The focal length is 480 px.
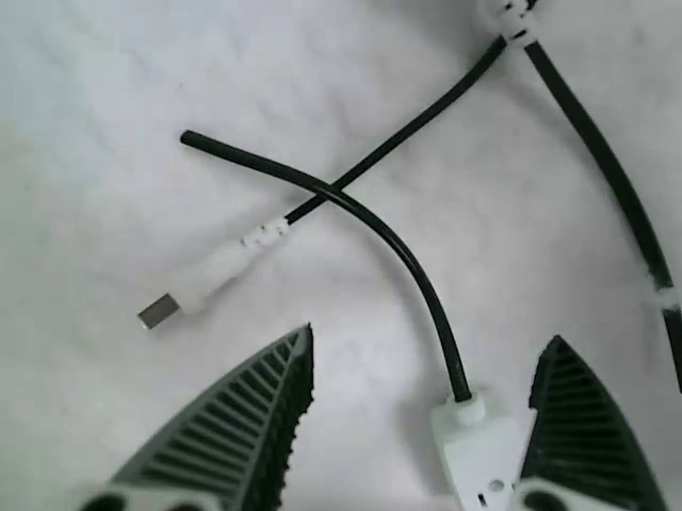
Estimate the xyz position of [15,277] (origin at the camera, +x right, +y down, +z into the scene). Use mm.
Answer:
(-109, 7, 161)

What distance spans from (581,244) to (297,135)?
0.095m

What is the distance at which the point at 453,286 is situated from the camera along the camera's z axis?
0.159m

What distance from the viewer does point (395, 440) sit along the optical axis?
0.592 ft

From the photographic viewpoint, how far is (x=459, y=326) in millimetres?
164

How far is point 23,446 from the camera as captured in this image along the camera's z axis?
0.606 ft

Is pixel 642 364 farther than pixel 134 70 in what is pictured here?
Yes

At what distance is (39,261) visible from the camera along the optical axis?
6.25 inches

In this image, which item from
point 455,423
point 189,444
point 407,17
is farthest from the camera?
point 455,423

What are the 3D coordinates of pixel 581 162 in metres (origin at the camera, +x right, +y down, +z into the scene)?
(0.072, -0.028, 0.145)

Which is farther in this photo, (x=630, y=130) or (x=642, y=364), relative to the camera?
(x=642, y=364)

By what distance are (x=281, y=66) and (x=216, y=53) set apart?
1.9cm

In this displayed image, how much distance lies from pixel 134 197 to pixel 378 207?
76mm

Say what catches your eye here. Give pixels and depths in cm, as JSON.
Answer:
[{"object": "white socket housing", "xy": [480, 452], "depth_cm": 16.0}, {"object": "loose metal-tipped white plug", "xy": [201, 284], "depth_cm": 14.3}]

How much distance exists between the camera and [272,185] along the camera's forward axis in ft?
0.488

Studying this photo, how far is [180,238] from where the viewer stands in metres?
0.155

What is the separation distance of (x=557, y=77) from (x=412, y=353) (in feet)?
0.318

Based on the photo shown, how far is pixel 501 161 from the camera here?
0.145 metres
